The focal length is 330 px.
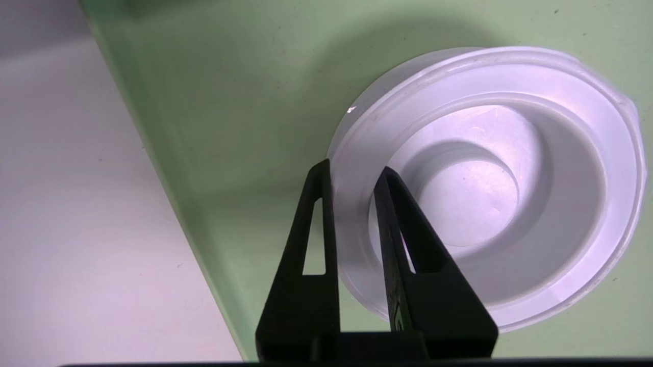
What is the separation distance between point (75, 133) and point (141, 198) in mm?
35

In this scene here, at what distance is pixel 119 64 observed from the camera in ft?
0.384

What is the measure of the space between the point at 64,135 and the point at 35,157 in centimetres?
1.8

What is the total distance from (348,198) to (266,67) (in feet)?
0.200

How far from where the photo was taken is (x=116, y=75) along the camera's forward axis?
11.8 cm

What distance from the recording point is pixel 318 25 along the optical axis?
0.108m

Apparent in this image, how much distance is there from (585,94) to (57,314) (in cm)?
26.3

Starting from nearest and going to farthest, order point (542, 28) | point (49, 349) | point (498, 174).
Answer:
point (542, 28) < point (498, 174) < point (49, 349)

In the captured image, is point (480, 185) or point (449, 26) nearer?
point (449, 26)

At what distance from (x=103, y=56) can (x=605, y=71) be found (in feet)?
0.578

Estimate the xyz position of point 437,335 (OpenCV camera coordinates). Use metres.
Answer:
(0.026, 0.035, 0.077)

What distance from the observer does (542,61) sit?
0.384ft

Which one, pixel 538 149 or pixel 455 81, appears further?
pixel 538 149

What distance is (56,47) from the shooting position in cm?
11.6

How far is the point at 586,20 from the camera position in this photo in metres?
0.106

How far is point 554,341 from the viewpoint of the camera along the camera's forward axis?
16.8 cm

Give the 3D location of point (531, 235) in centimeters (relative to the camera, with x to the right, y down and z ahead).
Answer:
(10.0, 2.4, 15.9)

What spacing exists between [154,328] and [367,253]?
0.120 meters

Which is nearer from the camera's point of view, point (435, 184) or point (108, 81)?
point (108, 81)

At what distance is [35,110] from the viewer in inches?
4.93

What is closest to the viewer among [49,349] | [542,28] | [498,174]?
[542,28]

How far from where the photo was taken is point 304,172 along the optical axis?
0.130 metres

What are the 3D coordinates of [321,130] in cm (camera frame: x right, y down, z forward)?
(-0.2, -2.1, 12.3)
